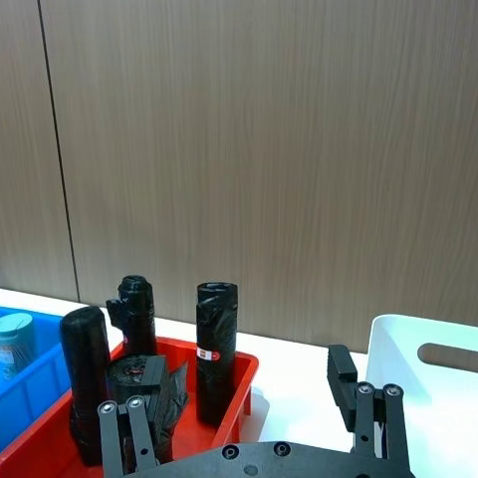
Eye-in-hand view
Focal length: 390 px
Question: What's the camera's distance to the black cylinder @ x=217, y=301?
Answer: 418 millimeters

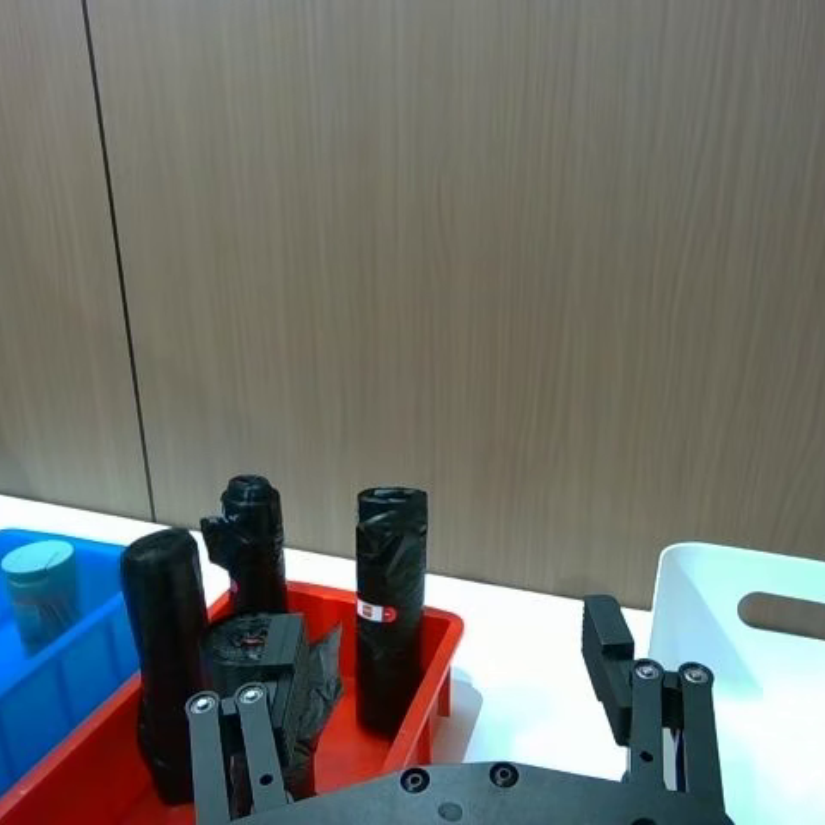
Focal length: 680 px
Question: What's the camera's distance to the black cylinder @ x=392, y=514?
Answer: 418 millimeters

